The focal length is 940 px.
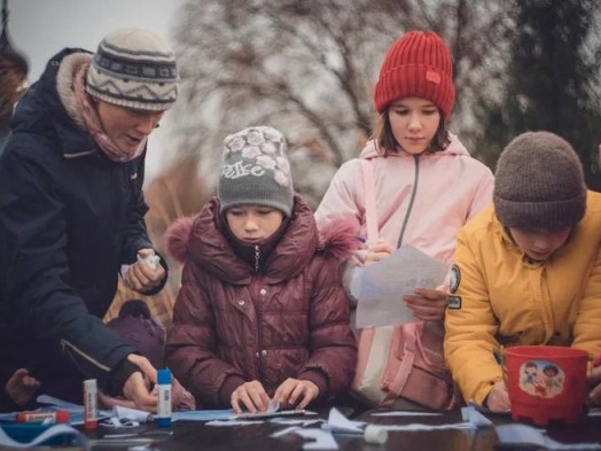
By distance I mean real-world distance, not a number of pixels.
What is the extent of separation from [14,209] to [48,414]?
83 centimetres

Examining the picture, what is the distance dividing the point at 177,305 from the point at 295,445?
1149 mm

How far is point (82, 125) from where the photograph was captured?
3.29m

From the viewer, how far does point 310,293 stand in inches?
129

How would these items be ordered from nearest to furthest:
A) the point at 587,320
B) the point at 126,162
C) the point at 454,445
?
1. the point at 454,445
2. the point at 587,320
3. the point at 126,162

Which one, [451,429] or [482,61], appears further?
[482,61]

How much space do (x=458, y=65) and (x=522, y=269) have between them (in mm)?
1308

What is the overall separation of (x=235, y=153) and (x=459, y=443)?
148cm

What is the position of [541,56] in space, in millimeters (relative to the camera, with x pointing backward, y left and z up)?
(-3912, -1009, 705)

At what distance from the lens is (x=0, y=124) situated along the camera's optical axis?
3.90m

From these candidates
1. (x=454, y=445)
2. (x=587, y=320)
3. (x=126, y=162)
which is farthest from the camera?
(x=126, y=162)

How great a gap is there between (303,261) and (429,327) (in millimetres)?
512

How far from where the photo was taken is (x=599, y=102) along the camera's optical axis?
383 cm

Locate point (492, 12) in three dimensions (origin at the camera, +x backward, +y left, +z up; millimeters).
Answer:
(-3921, -805, 893)

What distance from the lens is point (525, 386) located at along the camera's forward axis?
243 cm

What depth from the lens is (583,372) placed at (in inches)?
95.3

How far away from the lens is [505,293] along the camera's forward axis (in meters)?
2.92

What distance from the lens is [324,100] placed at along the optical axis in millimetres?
4019

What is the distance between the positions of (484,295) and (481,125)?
1.18 metres

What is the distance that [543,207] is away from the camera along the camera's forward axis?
2.74 meters

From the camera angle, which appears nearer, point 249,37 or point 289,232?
point 289,232

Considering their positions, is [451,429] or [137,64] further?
[137,64]

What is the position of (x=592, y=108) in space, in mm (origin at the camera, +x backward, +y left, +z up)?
(-3821, -1192, 478)
